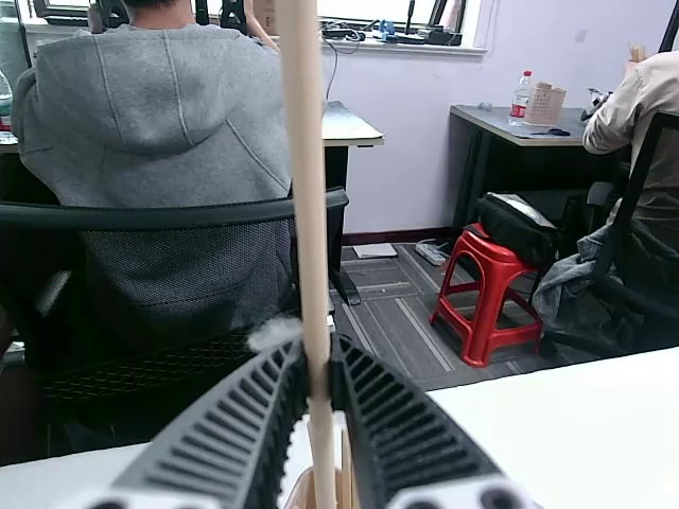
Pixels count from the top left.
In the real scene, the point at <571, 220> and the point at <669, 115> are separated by 77.9 cm, point to point.
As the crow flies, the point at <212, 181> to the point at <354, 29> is 176.3 cm.
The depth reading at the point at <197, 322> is 73.9 cm.
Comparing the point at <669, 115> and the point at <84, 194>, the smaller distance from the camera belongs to the point at <84, 194>.
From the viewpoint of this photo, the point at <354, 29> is 219.4 cm away.
